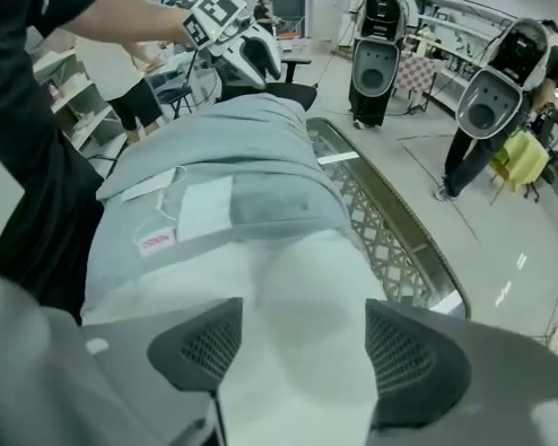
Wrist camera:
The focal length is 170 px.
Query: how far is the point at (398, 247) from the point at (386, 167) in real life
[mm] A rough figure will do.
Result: Approx. 1270 mm
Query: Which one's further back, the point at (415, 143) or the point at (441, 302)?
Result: The point at (415, 143)
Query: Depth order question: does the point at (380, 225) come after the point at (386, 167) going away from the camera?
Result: No
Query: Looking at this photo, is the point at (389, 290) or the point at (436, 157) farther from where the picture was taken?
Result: The point at (436, 157)
